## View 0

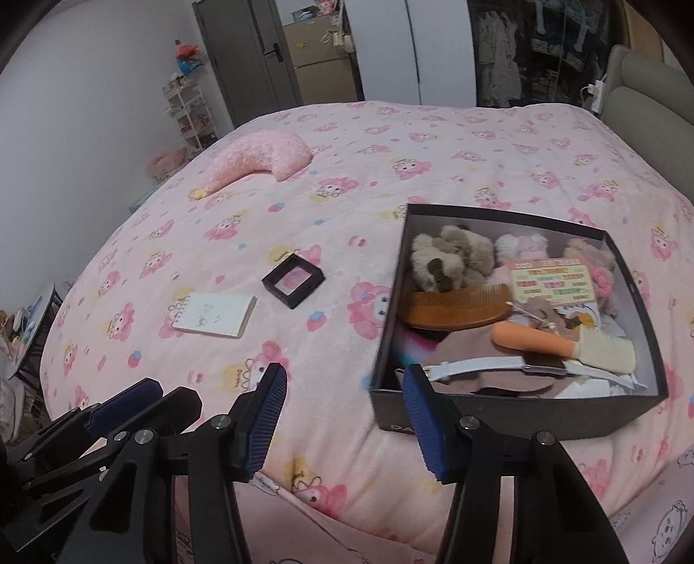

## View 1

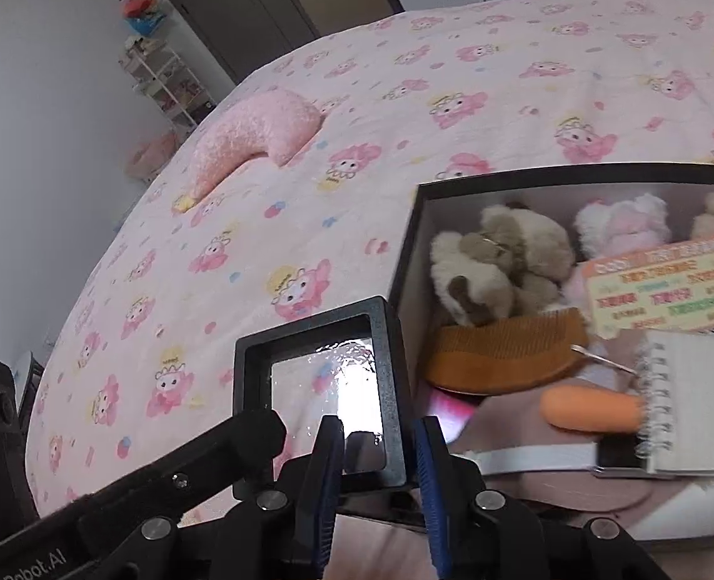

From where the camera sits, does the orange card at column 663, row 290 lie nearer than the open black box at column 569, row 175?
yes
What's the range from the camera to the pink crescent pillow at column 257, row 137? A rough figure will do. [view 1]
approximately 69 cm
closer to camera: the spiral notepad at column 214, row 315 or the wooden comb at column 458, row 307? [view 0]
the wooden comb
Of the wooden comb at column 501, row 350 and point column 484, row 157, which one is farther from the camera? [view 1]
point column 484, row 157
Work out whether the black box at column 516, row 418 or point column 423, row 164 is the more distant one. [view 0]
point column 423, row 164
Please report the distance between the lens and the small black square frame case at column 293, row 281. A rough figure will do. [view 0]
approximately 40 cm
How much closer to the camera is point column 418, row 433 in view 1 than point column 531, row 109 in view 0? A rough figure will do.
65 cm
